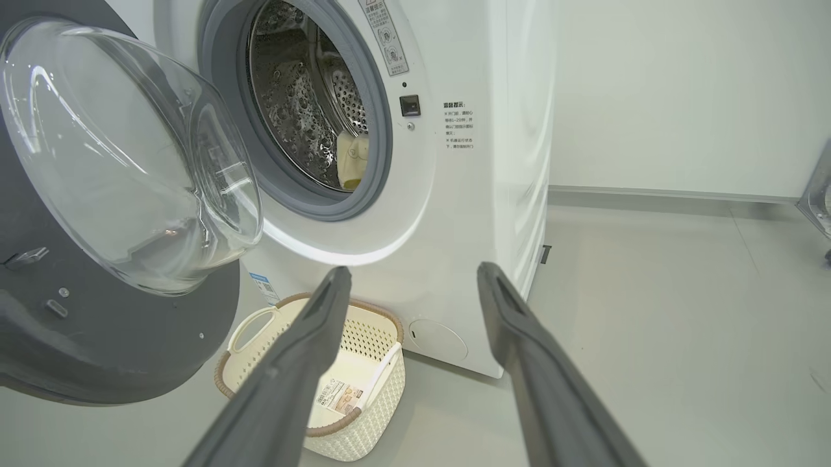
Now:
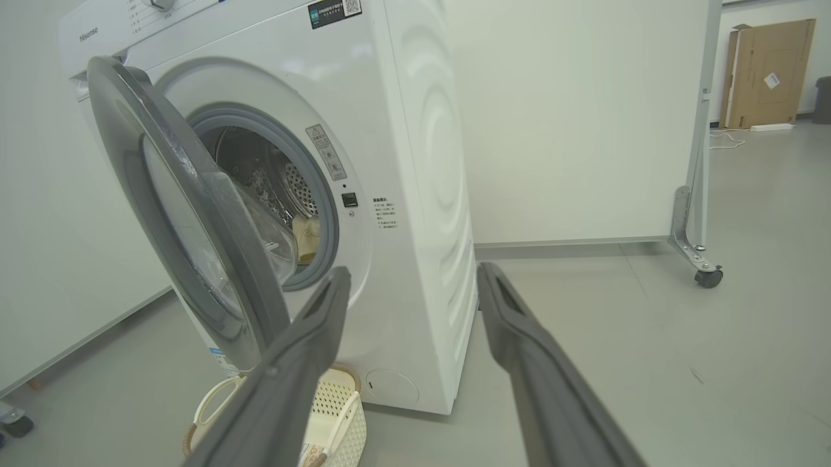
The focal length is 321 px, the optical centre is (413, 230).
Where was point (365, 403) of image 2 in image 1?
[407, 352]
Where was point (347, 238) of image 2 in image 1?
[401, 161]
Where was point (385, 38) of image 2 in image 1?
out of view
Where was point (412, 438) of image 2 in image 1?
[455, 395]
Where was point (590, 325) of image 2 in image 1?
[680, 298]
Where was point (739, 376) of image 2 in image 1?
out of view
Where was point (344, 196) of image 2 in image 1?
[403, 100]
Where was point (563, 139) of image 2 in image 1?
[686, 59]
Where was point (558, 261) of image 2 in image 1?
[642, 217]
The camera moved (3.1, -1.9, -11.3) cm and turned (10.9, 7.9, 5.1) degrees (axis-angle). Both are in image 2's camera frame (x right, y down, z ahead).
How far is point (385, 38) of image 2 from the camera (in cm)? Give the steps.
In image 1: out of view, so can't triangulate
Depth ≈ 37.4 cm
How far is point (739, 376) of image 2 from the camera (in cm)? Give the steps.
In image 1: out of view, so can't triangulate
Depth ≈ 58.4 cm
